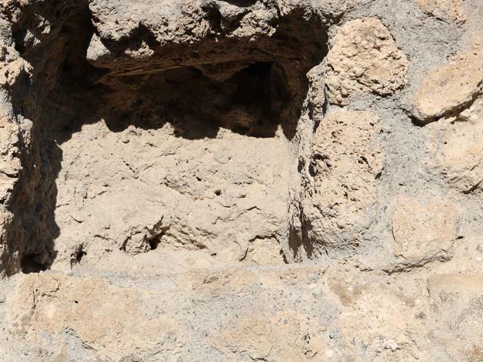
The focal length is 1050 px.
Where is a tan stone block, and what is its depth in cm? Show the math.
Pixel: (342, 178)
Opposite edges: (333, 246), (354, 111)
Apparent size = sqrt((354 - 333)**2 + (246 - 111)**2) = 137 px
Physical size ~ 19.0 cm
Depth = focal length * physical size / apparent size = 1050 * 19.0 / 137 = 145.6 cm
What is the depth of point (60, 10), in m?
1.48
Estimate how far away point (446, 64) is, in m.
1.44
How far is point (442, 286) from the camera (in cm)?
146.1
